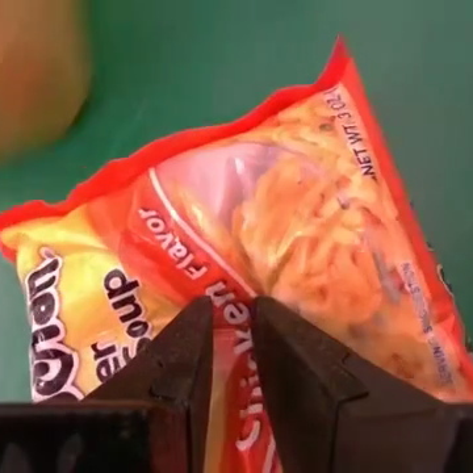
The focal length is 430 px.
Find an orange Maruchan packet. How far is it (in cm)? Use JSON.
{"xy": [254, 208], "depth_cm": 11.8}
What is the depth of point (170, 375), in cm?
6.6
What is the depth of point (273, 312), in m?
0.10
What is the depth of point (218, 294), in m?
0.12
